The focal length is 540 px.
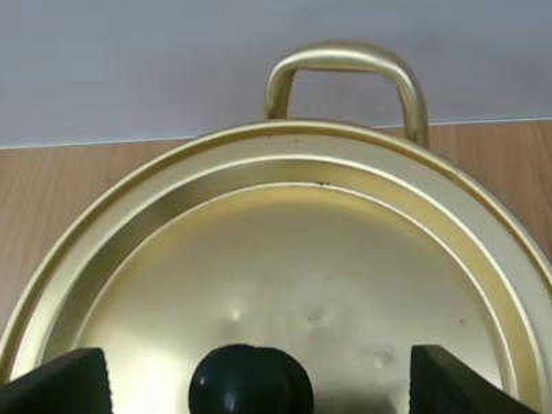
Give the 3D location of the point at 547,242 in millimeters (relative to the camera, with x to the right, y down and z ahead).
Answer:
(112, 14, 213)

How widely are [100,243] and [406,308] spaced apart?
96 mm

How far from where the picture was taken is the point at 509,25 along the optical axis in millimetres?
187

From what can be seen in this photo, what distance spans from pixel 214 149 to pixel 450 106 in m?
0.12

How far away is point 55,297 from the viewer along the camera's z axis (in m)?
0.17

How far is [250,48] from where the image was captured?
0.697ft

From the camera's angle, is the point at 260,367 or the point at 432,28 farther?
the point at 432,28

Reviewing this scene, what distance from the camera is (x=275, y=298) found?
155 millimetres

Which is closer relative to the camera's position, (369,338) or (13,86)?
(369,338)

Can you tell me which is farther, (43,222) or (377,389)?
(43,222)

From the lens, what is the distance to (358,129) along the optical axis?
0.543 ft

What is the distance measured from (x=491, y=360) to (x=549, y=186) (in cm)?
11.4

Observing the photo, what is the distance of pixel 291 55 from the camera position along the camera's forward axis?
168mm

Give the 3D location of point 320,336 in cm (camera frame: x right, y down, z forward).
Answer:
(1.3, 3.6, 14.7)

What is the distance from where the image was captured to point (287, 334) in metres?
0.15

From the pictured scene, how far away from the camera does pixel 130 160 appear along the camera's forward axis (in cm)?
28.4

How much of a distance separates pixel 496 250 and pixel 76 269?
126 mm

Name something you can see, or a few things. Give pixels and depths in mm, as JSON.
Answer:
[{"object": "black knob", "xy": [250, 396], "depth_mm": 117}]
